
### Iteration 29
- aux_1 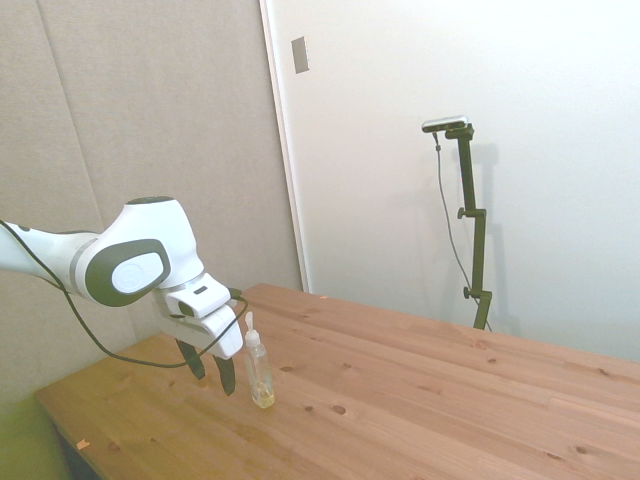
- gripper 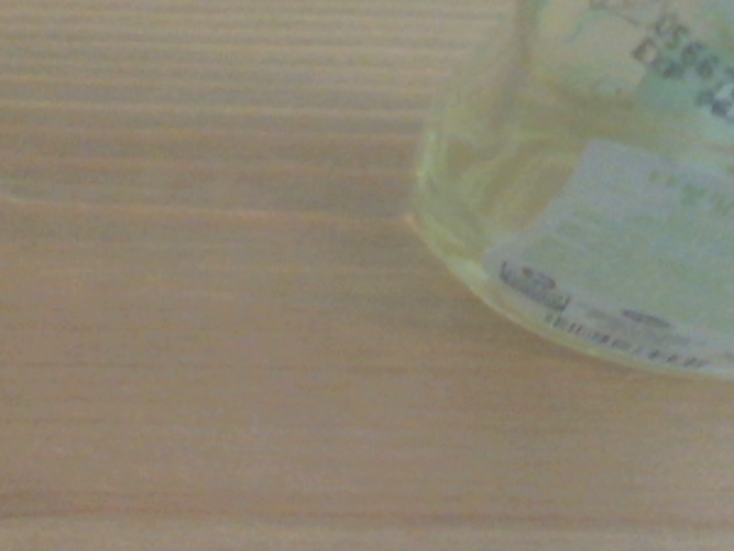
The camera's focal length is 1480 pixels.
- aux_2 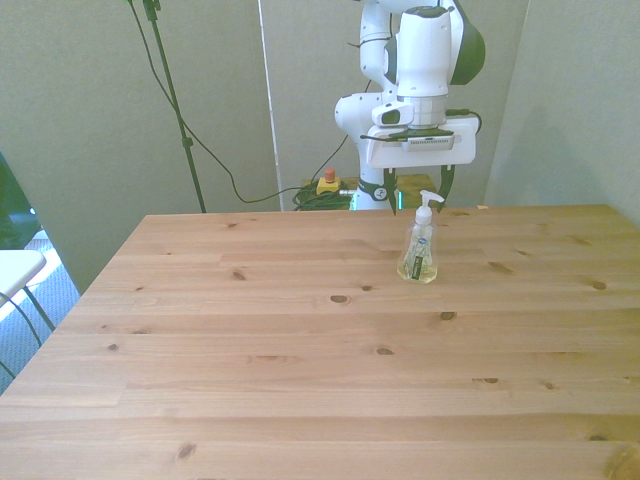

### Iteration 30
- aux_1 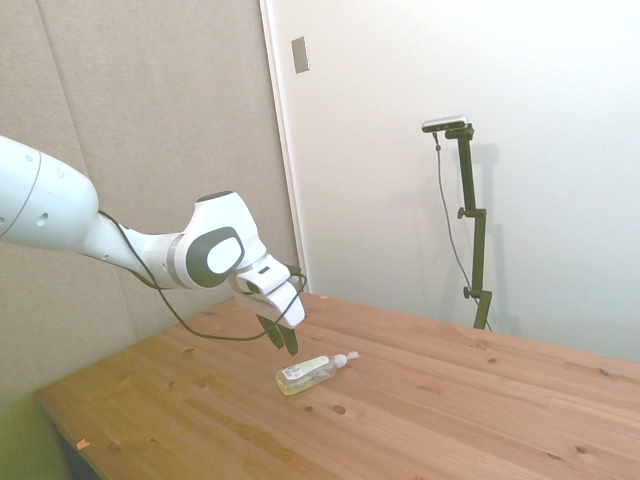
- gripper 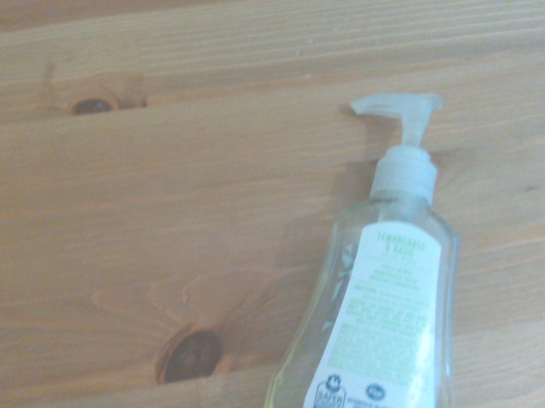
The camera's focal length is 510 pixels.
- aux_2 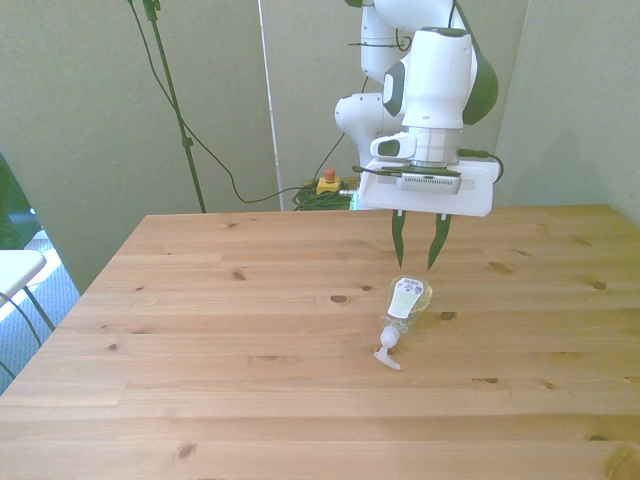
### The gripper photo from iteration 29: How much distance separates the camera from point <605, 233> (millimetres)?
Approximately 178 millimetres.

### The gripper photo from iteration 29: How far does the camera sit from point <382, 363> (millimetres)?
It's roughly 245 millimetres from the lens.

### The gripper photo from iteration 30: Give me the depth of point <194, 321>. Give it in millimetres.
Point <194, 321> sits about 233 millimetres away.

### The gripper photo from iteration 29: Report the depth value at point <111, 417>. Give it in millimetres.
245 millimetres from the camera.

